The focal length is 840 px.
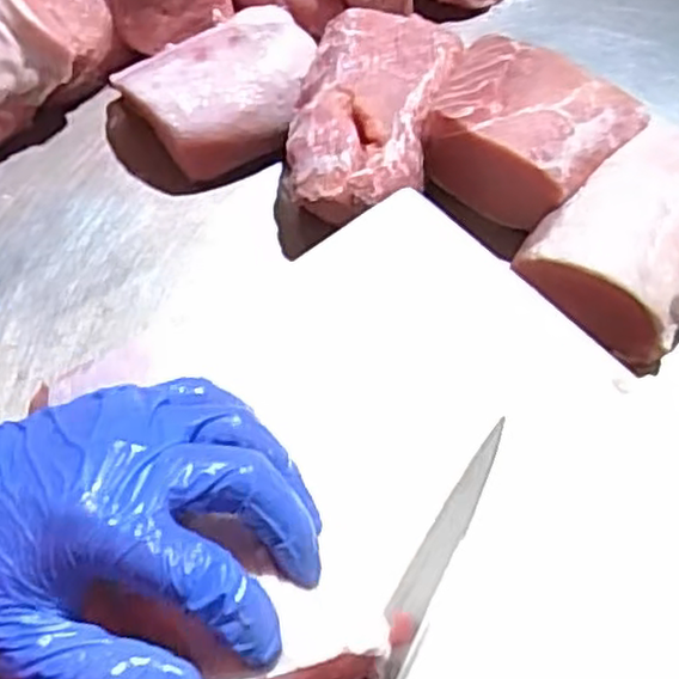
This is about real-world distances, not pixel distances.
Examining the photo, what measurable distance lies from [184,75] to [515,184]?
262 millimetres

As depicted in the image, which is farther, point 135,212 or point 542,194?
point 135,212

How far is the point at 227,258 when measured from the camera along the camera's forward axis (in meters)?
0.61

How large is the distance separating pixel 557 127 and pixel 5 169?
43.4 centimetres

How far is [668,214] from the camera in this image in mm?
555

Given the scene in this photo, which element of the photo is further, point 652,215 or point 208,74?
point 208,74

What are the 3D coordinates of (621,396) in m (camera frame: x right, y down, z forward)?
(0.136, 0.027, 0.405)

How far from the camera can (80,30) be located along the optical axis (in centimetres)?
67.8

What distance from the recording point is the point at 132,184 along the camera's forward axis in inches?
25.97

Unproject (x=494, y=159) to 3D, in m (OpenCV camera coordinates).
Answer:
(0.109, -0.127, 0.583)

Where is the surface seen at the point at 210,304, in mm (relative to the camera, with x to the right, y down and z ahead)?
(-91, -25, 594)

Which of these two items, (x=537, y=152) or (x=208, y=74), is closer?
(x=537, y=152)

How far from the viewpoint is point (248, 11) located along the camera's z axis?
666mm

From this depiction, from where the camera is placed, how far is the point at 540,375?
422mm

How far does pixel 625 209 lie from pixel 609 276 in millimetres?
58

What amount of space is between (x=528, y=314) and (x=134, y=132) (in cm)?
41.8

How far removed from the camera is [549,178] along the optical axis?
0.57m

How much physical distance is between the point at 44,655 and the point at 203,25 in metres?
0.54

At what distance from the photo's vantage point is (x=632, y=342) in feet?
1.82

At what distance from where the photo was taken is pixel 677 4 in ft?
2.48

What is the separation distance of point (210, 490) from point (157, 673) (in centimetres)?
5.6
